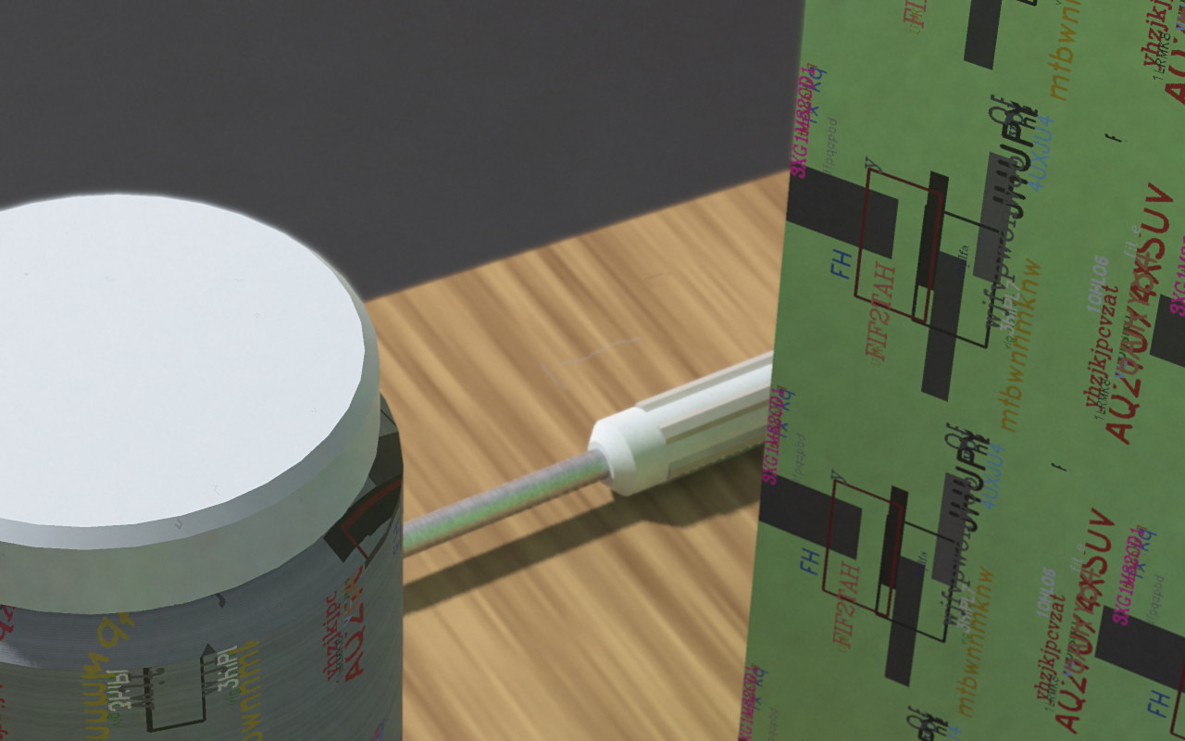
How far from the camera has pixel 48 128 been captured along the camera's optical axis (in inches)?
75.18

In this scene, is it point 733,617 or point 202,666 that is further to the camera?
point 733,617

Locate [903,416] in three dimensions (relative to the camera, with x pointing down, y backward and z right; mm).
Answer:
(7, -490, 44)

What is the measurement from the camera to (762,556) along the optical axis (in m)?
0.521

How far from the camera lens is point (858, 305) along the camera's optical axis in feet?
1.585

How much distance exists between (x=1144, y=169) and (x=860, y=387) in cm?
6.4

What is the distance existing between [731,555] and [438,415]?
0.215 feet

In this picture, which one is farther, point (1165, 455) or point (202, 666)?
point (1165, 455)

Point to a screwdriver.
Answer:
(627, 451)

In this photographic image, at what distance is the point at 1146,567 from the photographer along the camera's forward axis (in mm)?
483

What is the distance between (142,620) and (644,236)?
0.272 m

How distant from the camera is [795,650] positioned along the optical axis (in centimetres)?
52.9

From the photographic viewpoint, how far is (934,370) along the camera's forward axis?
0.482 meters

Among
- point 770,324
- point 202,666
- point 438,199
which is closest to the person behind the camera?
point 202,666

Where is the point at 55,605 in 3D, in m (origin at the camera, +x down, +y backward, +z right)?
(0.030, -0.433, -0.068)

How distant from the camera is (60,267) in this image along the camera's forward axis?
46.7cm

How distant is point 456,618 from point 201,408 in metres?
0.168

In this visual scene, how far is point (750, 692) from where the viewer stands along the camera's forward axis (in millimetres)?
540
